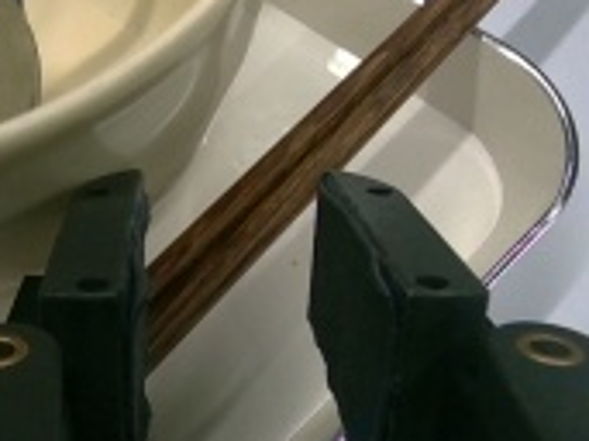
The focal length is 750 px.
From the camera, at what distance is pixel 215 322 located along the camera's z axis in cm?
14.1

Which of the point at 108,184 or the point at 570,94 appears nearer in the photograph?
the point at 108,184

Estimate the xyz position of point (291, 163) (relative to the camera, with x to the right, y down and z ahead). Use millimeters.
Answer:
(-1, -10, 134)

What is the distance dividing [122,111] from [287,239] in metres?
0.067

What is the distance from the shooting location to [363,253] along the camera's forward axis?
9.1 centimetres

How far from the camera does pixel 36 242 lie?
10.1 cm

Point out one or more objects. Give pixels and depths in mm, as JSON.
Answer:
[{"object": "chopsticks", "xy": [346, 98], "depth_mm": 142}, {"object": "dish", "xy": [487, 180], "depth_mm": 162}]

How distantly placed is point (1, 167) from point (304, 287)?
0.076m

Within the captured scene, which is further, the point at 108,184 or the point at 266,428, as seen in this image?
the point at 266,428

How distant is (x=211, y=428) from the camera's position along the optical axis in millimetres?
130

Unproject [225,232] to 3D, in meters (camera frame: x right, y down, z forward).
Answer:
(-0.012, 0.002, 0.126)

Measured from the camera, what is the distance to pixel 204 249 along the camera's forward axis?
123mm

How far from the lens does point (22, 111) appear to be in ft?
0.437

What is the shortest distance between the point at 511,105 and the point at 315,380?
0.069 m

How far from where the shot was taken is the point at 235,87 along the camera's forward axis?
17.3 cm

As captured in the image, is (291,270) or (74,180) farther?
(291,270)

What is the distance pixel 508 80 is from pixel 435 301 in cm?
9.1

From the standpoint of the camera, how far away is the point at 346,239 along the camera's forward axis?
0.317 feet
